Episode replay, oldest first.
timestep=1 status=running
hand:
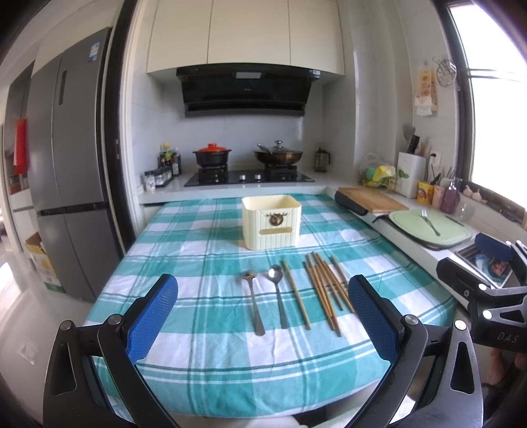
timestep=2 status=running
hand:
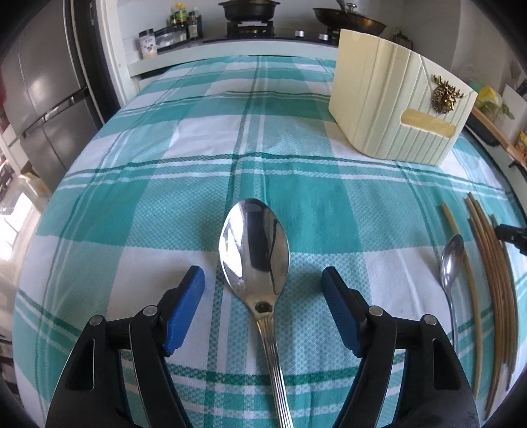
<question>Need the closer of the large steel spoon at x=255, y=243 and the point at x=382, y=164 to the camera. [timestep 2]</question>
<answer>Should be the large steel spoon at x=255, y=243.</answer>
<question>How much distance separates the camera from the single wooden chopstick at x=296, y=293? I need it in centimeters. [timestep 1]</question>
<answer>Roughly 41.7 cm.</answer>
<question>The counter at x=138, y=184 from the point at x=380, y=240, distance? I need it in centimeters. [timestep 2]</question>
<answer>21.4 cm</answer>
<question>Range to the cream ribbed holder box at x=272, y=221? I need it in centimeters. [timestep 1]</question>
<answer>Depth: 56.7 cm.</answer>
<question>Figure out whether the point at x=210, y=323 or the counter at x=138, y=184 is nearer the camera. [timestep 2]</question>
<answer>The closer one is the point at x=210, y=323.</answer>
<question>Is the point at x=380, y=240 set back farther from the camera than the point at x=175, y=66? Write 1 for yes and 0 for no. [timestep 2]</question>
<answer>0</answer>
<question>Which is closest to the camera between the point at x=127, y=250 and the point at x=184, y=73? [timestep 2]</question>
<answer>The point at x=127, y=250 is closer.</answer>
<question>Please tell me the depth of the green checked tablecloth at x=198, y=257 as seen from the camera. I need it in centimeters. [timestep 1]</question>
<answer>About 55.0 cm.</answer>
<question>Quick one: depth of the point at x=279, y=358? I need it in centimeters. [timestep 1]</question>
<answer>That's 27.0 cm.</answer>
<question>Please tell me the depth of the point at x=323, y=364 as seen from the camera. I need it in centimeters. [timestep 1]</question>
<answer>Estimated at 25.3 cm.</answer>
